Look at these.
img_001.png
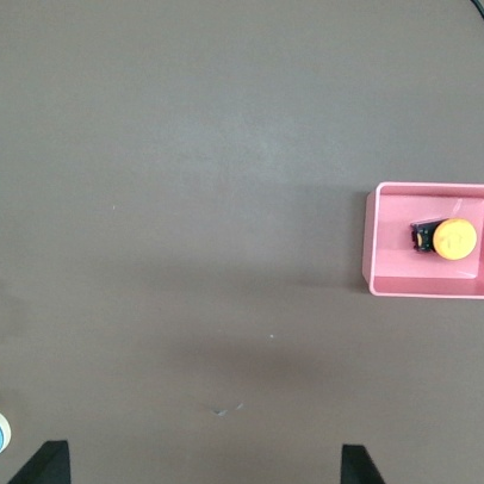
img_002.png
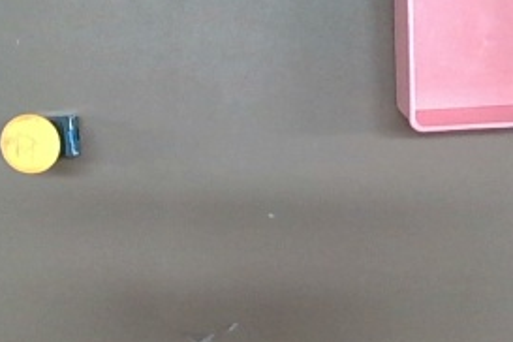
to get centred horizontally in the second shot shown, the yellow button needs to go right.
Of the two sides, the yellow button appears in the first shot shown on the right.
